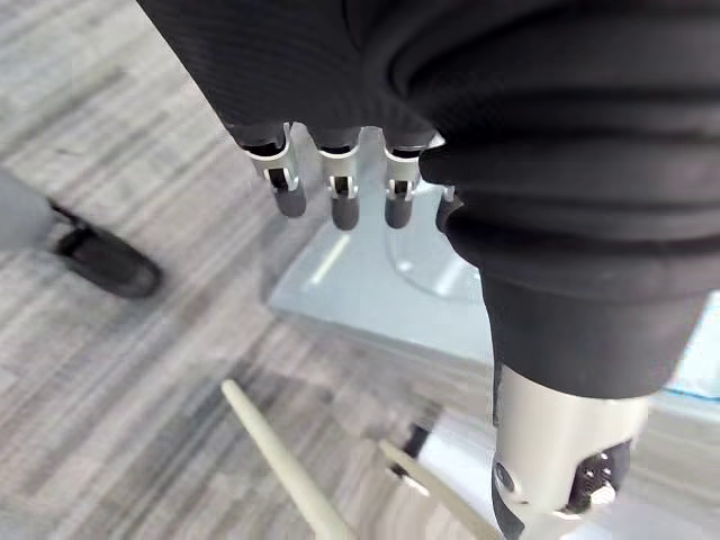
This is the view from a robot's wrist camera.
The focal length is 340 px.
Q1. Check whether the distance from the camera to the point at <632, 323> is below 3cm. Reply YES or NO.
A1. NO

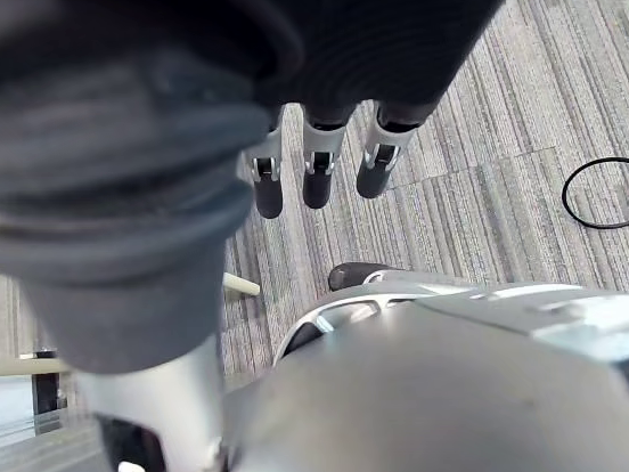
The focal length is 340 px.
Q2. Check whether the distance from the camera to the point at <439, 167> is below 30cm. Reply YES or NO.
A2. NO

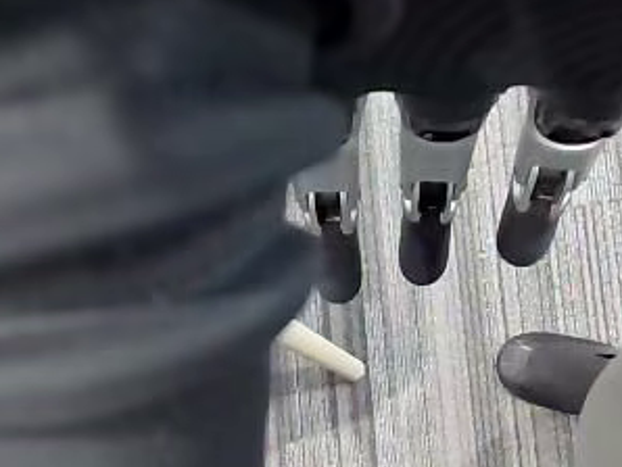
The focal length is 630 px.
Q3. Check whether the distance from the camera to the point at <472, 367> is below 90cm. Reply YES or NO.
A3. YES

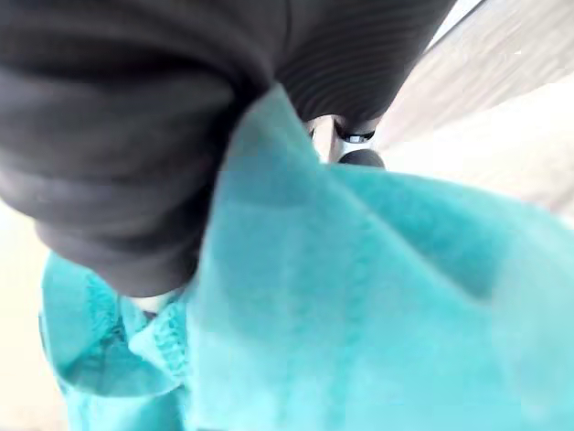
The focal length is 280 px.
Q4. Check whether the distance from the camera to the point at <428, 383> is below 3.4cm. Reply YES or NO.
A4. NO

